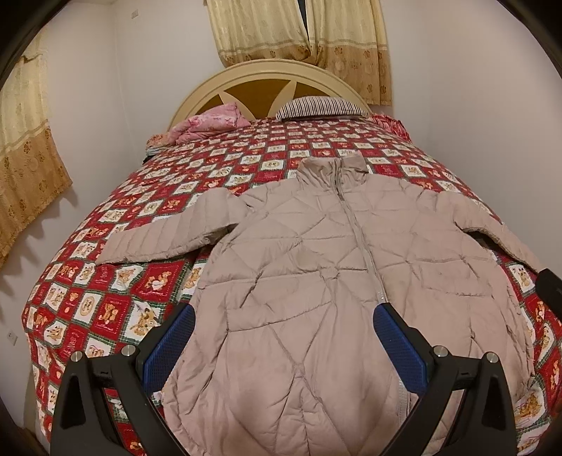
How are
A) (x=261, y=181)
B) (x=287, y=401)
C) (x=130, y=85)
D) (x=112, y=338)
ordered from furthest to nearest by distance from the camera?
1. (x=130, y=85)
2. (x=261, y=181)
3. (x=112, y=338)
4. (x=287, y=401)

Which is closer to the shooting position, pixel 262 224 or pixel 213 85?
pixel 262 224

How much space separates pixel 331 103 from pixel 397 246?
4.374ft

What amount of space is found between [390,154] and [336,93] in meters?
1.150

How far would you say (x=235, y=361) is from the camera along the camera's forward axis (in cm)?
20.8

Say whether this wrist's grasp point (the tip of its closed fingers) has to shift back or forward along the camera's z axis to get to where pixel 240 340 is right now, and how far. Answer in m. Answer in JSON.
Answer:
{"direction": "forward", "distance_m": 0.097}

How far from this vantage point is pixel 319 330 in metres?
0.235

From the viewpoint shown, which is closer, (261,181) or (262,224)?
(262,224)

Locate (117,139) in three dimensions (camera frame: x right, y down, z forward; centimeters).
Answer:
(-159.4, -97.9, 145.4)

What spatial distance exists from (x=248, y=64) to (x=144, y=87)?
1034 mm

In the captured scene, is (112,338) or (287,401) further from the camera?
(112,338)

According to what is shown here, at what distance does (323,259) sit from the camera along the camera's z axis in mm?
325

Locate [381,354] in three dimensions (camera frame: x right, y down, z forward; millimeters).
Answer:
(111, 128, 198)

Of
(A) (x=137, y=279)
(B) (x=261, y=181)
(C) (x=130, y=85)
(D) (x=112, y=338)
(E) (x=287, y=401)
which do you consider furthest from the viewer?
(C) (x=130, y=85)

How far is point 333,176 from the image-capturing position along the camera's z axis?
50.4 centimetres

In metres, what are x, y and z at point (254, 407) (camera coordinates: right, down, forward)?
(-0.028, 0.169, 0.167)

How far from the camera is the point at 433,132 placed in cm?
147.9

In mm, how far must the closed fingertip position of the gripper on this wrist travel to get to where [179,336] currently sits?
67

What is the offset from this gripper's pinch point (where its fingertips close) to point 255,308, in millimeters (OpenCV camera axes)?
(-34, 51, 130)

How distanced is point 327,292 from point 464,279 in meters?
0.226

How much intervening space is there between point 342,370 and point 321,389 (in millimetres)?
31

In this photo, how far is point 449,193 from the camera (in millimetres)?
407

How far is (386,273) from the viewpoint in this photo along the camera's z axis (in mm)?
288

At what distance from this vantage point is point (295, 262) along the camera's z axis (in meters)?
0.323

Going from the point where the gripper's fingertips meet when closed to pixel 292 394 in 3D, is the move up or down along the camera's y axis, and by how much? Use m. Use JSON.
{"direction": "down", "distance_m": 0.122}

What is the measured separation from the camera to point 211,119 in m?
1.234

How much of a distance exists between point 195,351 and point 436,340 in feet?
0.951
